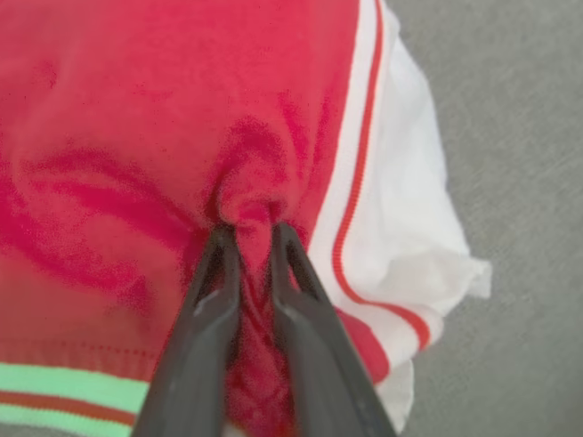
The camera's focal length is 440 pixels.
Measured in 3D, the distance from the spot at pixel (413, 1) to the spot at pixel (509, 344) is 172 mm.
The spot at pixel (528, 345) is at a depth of 224 mm.
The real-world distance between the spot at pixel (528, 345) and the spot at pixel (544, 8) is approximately 172 mm.
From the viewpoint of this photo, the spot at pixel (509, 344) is 221 mm away.
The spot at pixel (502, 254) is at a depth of 217 mm.
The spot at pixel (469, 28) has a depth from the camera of 214 mm.
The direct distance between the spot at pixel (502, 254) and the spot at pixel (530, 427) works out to 87 mm.
